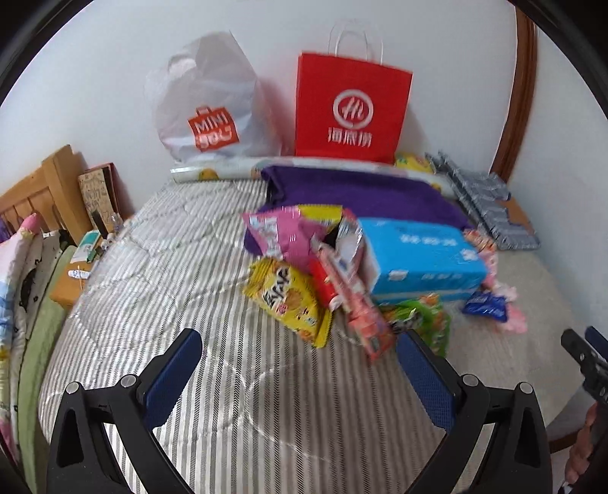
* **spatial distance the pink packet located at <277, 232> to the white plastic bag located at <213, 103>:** 32.4 cm
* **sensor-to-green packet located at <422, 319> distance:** 17.9 cm
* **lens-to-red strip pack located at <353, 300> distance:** 17.4 cm
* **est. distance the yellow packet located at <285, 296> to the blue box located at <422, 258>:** 13.5 cm
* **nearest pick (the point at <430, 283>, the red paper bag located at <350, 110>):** The point at <430, 283>
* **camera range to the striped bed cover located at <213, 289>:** 23.6 cm
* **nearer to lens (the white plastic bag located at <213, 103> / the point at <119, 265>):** The point at <119, 265>
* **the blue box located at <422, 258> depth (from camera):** 20.4 cm
